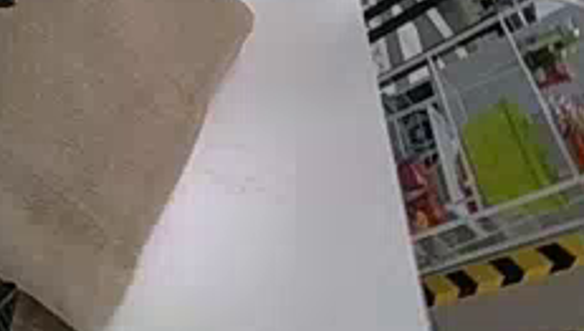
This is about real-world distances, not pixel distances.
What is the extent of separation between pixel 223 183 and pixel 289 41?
0.905ft

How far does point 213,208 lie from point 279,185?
88 mm

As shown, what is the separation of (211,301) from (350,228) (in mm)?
198

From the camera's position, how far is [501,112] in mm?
1864

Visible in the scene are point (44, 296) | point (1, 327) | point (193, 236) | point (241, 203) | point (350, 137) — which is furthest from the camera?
point (350, 137)

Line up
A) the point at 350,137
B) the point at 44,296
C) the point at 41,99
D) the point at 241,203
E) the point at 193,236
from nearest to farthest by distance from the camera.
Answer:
the point at 44,296 < the point at 41,99 < the point at 193,236 < the point at 241,203 < the point at 350,137

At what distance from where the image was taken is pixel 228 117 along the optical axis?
433 millimetres

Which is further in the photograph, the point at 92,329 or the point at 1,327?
the point at 92,329

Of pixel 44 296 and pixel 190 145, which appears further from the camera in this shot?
pixel 190 145

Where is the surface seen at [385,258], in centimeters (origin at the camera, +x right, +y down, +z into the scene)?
(8.2, 8.3, 50.7)

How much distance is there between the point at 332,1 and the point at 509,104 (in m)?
1.222

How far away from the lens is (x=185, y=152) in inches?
13.97

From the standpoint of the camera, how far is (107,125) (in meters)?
0.310

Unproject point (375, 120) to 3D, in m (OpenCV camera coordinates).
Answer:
(0.099, -0.056, 0.681)

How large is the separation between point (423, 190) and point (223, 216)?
163.6 centimetres

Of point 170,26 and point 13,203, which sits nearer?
point 13,203

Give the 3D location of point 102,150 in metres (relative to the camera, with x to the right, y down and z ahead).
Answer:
(-0.106, -0.008, 0.297)

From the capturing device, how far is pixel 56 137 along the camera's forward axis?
27.6cm

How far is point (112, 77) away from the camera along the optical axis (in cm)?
33.4

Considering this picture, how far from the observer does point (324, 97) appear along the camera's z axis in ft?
1.965

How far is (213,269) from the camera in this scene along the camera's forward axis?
0.331 metres

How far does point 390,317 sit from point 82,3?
1.096 feet

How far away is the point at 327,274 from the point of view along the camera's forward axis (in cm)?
42.2
